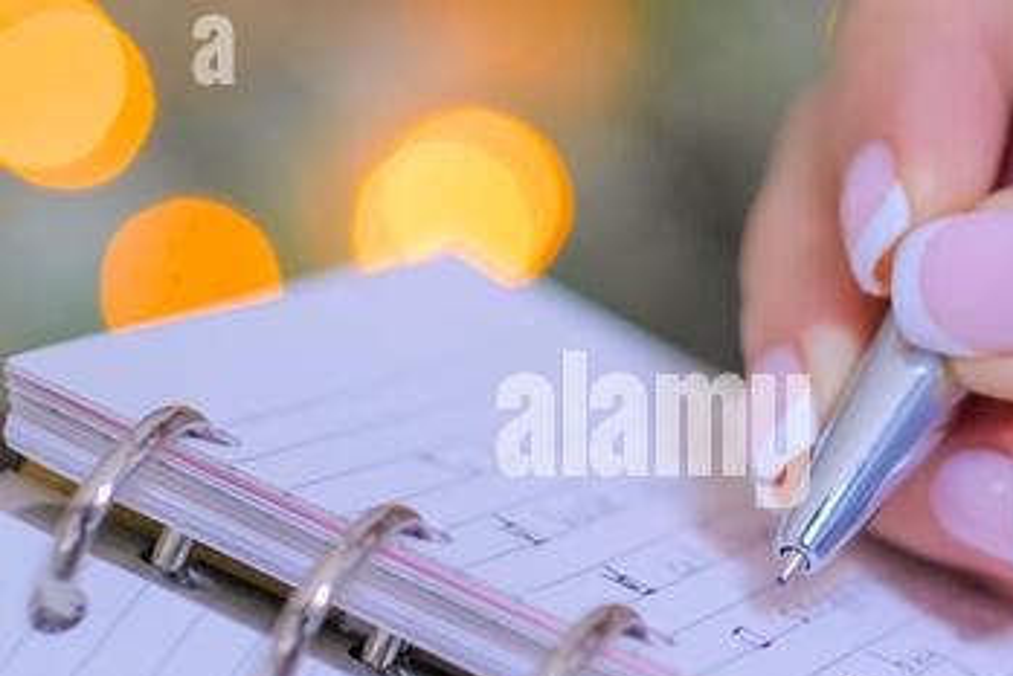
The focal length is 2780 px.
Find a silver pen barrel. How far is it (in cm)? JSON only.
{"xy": [869, 448], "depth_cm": 20.8}
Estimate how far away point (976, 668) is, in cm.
20.1
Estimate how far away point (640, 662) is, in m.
0.183
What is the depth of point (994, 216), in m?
0.205
